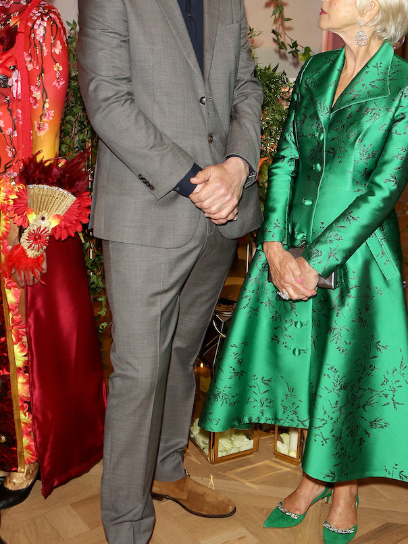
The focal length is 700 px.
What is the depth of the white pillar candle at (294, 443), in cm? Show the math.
Edge pixels: (294, 428), (293, 456)
True span ≈ 10.3 cm
Span in pixels = √((294 − 293)² + (456 − 428)²) = 28 px
Depth = focal length × true span ÷ span in pixels = 700 × 10.3 ÷ 28 = 257.5 cm
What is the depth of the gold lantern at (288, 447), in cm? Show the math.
Edge pixels: (291, 427), (292, 464)
True span ≈ 13.3 cm
Span in pixels = √((292 − 291)² + (464 − 427)²) = 37 px
Depth = focal length × true span ÷ span in pixels = 700 × 13.3 ÷ 37 = 251.6 cm
